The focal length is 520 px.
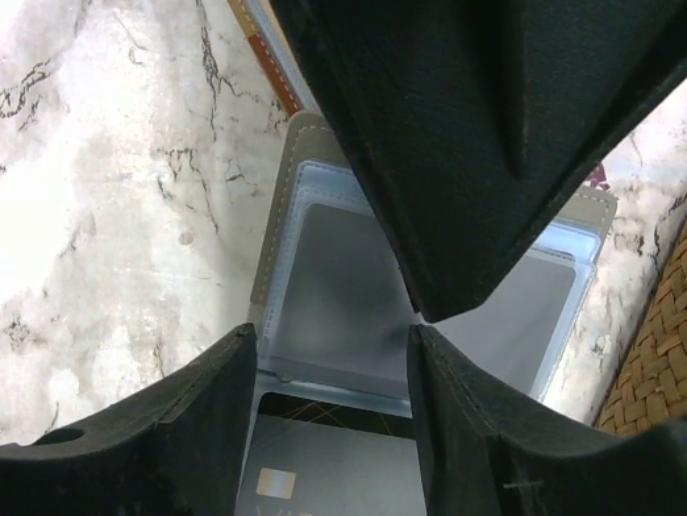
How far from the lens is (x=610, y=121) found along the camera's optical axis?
76 millimetres

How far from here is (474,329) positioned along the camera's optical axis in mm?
156

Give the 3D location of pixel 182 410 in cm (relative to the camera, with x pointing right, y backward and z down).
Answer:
(-2.7, -8.8, 2.6)

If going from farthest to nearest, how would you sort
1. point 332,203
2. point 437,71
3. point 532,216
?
point 332,203 > point 532,216 > point 437,71

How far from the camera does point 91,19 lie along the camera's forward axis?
0.157 m

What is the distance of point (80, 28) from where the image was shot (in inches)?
6.17

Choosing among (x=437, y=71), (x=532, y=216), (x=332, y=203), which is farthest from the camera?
(x=332, y=203)

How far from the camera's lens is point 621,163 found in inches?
7.06

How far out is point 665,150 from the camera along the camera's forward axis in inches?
7.14

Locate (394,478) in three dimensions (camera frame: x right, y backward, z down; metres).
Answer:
(0.016, -0.157, 0.068)

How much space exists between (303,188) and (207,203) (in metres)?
0.037

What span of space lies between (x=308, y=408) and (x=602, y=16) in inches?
4.94

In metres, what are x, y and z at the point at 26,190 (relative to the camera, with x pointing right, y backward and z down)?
(-0.096, -0.157, -0.020)

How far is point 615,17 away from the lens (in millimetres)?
66

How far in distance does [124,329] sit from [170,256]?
0.027m

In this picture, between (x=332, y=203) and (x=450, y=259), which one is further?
(x=332, y=203)

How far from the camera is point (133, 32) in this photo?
0.520ft

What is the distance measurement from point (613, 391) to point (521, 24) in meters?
0.154

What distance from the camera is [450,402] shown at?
94 mm

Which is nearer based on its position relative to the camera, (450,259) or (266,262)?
(450,259)

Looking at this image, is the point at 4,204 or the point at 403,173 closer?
the point at 403,173

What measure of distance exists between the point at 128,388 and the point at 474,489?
4.90 inches

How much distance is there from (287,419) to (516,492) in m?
0.107
